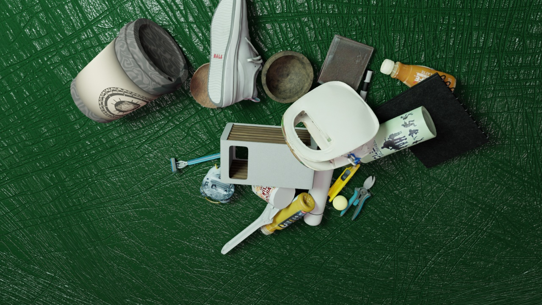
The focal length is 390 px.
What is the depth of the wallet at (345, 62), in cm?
91.0
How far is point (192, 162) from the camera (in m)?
1.039
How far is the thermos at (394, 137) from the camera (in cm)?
93.0
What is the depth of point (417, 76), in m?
0.866
